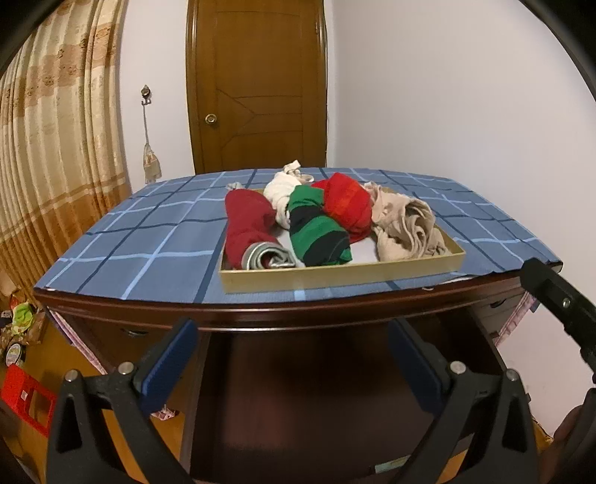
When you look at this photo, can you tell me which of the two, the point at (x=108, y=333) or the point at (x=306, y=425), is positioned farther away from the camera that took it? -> point at (x=108, y=333)
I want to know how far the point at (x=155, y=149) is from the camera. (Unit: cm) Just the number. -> 103.6
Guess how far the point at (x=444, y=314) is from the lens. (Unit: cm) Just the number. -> 33.8
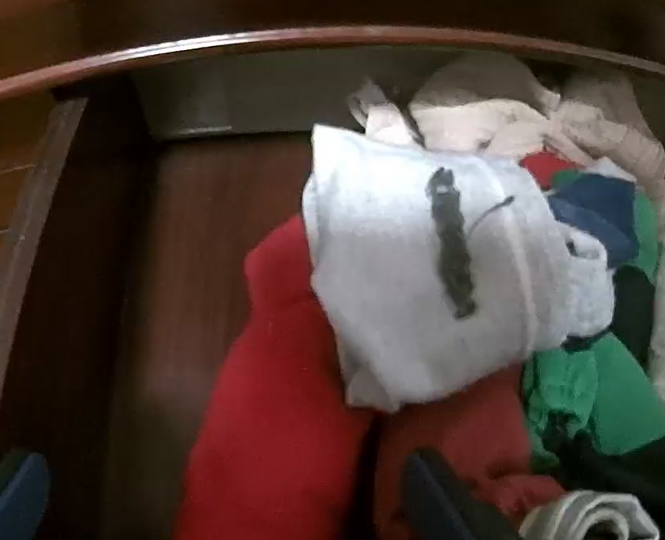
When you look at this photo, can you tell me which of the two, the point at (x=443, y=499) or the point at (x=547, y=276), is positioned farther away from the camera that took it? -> point at (x=547, y=276)
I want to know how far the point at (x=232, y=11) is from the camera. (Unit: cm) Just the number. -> 14.2
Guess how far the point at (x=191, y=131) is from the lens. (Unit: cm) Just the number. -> 26.1
